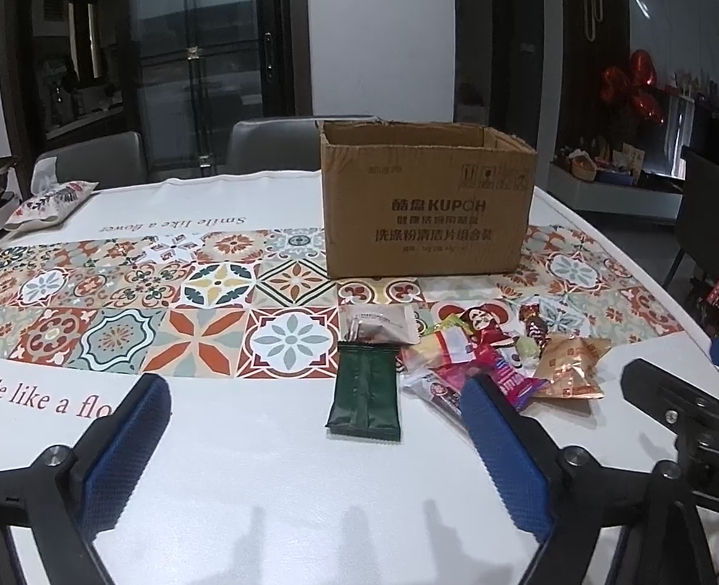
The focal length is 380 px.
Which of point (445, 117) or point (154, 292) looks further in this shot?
point (445, 117)

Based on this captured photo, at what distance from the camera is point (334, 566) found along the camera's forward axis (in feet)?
0.584

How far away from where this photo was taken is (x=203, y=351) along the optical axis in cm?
31.7

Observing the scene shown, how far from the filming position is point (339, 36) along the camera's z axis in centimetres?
122.1

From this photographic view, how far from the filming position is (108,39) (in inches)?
97.23

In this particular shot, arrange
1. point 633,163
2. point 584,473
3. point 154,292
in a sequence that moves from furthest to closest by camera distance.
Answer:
point 633,163
point 154,292
point 584,473

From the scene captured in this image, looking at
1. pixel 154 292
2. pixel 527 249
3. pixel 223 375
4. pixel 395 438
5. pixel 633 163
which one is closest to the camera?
pixel 395 438

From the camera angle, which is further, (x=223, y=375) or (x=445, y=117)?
(x=445, y=117)

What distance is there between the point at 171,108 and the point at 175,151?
8.31 inches

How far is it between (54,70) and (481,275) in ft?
10.700

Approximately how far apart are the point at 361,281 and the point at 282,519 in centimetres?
27.0

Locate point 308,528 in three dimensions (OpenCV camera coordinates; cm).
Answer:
(-2.7, 14.4, 19.8)

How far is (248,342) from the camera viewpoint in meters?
0.334

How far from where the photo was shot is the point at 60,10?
59.14 inches

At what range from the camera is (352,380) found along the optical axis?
289mm

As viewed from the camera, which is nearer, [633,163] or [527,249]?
[527,249]

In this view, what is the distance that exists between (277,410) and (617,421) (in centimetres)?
28.3

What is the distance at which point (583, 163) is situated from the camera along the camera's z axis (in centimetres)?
202.5

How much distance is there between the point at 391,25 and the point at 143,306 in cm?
139.9

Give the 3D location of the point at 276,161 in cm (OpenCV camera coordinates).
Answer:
(-18.1, -29.0, 79.5)

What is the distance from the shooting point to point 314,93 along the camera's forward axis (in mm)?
1340

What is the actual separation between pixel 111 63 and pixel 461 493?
4.154m

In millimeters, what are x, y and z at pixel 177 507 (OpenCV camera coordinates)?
(-113, 142, 197)
